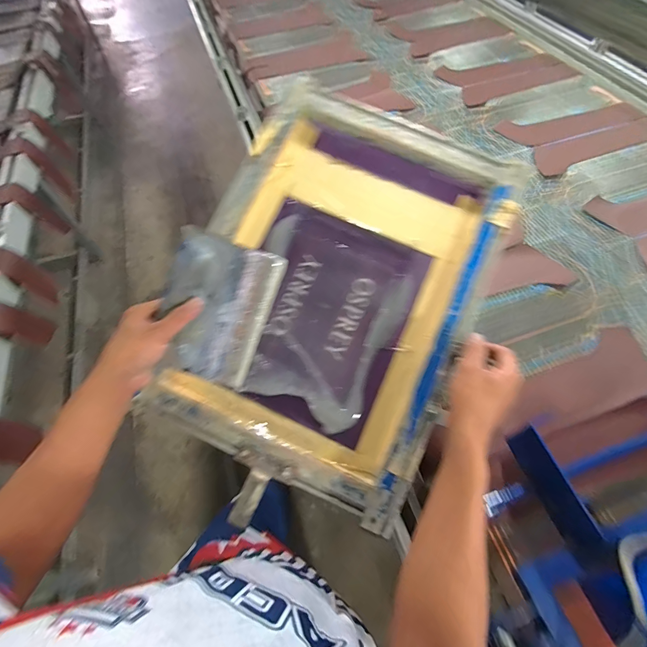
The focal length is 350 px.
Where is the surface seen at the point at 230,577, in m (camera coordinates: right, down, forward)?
(-0.099, 0.270, 0.368)

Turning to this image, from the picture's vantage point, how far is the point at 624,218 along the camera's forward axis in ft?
2.781

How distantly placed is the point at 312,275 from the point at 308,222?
0.275ft

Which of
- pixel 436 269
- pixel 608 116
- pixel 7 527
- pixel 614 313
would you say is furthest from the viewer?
pixel 608 116

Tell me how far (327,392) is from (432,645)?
27.2cm

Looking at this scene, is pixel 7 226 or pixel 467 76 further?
pixel 467 76

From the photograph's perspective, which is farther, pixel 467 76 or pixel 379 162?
pixel 467 76

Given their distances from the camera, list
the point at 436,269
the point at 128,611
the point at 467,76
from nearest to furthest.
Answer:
1. the point at 128,611
2. the point at 436,269
3. the point at 467,76

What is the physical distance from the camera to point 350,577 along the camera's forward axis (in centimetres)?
107.7

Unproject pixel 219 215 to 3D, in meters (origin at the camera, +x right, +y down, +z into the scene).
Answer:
(-0.149, -0.155, 0.496)

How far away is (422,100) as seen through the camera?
46.32 inches

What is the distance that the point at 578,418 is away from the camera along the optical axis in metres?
0.607

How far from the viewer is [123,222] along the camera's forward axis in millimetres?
1933

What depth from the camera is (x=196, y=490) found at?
1.257 metres

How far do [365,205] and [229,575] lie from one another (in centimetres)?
52.3

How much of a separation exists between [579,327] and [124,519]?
4.854 ft

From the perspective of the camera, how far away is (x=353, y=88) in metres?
1.275

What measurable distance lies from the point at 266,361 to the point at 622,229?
916mm

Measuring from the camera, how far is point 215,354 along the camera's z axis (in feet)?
1.397

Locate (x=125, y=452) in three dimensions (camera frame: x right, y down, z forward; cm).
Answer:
(-75.8, 49.5, 132.7)

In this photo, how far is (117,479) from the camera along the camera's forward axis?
127.9cm

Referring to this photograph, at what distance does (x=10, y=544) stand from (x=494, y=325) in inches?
30.73

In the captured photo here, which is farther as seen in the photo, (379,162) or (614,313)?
(614,313)
